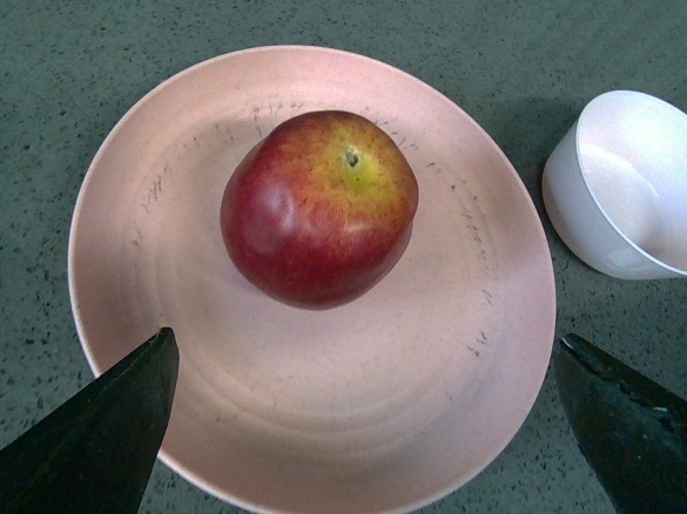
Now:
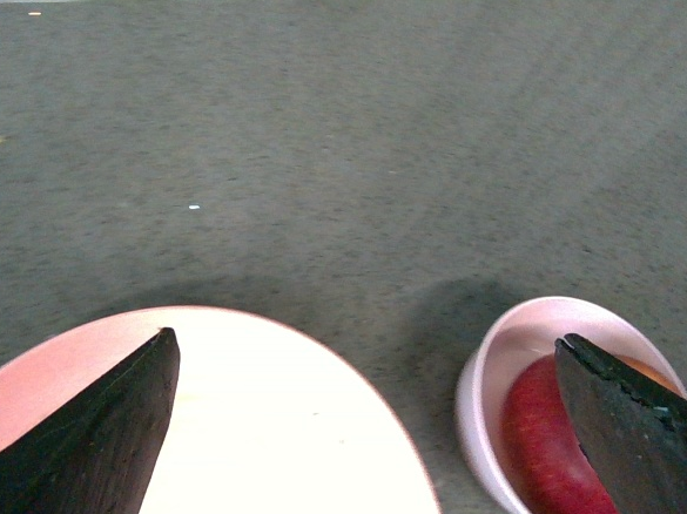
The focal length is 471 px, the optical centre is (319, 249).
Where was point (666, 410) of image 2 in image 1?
on the gripper
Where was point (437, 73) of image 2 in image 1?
out of view
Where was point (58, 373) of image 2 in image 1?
[232, 89]
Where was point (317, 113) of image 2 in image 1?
out of view
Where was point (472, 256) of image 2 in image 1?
[553, 84]
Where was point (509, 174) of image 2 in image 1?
[585, 29]
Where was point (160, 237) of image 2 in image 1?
[295, 20]
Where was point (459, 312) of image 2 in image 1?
[542, 122]
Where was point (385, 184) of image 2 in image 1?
[480, 17]
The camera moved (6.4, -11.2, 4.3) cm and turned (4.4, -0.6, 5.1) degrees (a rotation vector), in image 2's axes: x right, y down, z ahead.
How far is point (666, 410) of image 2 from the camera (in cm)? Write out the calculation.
In image 1: it moves with the camera, so can't triangulate
Depth by eye ≈ 7.5 cm
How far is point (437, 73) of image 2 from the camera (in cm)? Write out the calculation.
In image 1: out of view, so can't triangulate
Depth by eye ≈ 38.3 cm
